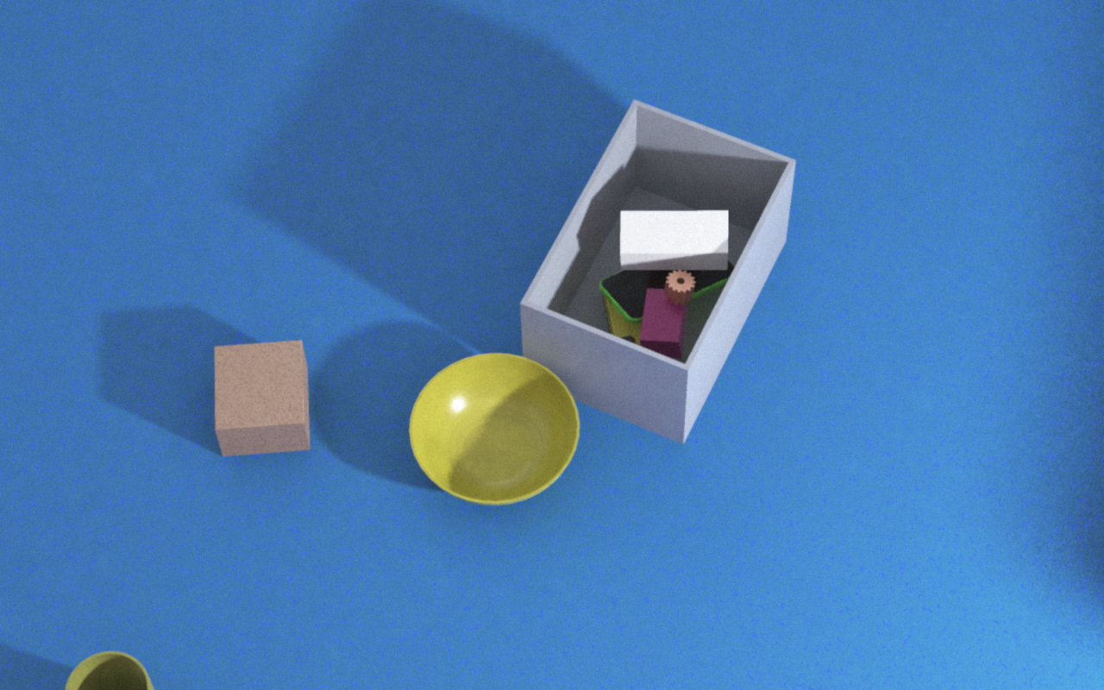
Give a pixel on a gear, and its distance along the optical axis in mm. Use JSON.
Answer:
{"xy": [680, 287], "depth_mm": 2725}

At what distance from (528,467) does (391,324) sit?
0.817 feet

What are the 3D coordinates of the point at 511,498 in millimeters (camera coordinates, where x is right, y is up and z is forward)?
(-44, -170, 2712)

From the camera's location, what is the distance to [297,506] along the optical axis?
274.2 centimetres

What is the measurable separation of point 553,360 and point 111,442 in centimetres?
51.3

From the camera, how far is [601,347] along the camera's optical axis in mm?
2670

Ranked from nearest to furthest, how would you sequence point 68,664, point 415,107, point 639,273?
point 68,664 → point 639,273 → point 415,107

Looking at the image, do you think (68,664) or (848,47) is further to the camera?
(848,47)

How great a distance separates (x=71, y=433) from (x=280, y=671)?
15.30 inches

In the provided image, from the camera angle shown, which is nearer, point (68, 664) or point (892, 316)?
point (68, 664)

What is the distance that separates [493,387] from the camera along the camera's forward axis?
2.788 m

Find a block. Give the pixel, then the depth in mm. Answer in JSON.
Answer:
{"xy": [663, 324], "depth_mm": 2734}

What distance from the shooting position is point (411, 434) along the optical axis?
2.716 m

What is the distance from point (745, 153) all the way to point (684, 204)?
0.552ft

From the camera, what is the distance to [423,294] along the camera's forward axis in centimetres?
287.8

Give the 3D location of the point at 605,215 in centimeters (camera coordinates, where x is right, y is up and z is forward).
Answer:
(6.2, 15.1, 285.8)

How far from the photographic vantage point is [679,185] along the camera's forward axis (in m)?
2.901

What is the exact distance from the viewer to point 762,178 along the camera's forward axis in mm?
2809

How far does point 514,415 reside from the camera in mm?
2789
